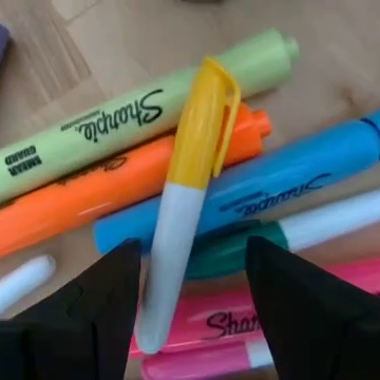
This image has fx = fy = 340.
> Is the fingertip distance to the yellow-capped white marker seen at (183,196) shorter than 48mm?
yes
